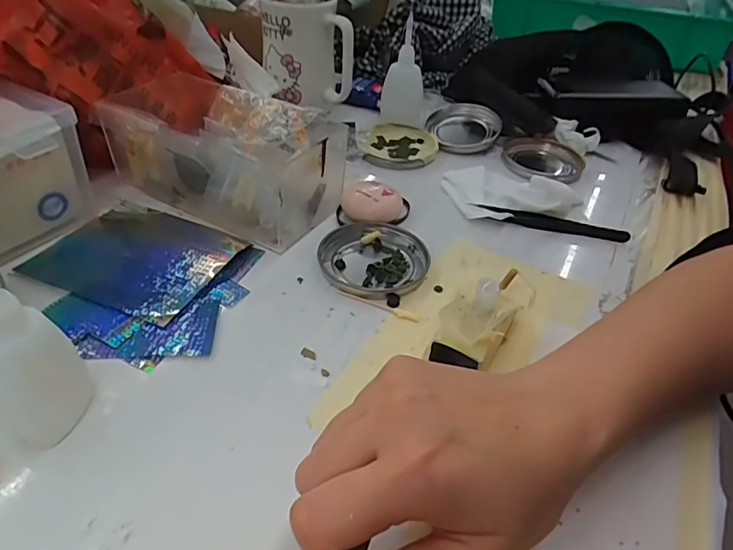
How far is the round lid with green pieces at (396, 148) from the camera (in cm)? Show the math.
Endpoints: (355, 139), (437, 153)
Actual size ≈ 8.4 cm
Size in pixels = √((437 - 355)² + (153 - 139)²) = 83 px
Focal length ≈ 520 px
Depth = focal length × actual size / size in pixels = 520 × 8.4 / 83 = 52.6 cm
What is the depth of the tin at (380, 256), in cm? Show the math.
Endpoints: (317, 261), (430, 261)
Actual size ≈ 8.2 cm
Size in pixels = 430 - 317 = 113 px
Depth = focal length × actual size / size in pixels = 520 × 8.2 / 113 = 37.7 cm
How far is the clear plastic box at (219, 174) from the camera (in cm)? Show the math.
Endpoints: (96, 112), (343, 182)
Actual size ≈ 20.7 cm
Size in pixels = √((343 - 96)² + (182 - 112)²) = 257 px
Depth = focal length × actual size / size in pixels = 520 × 20.7 / 257 = 41.9 cm
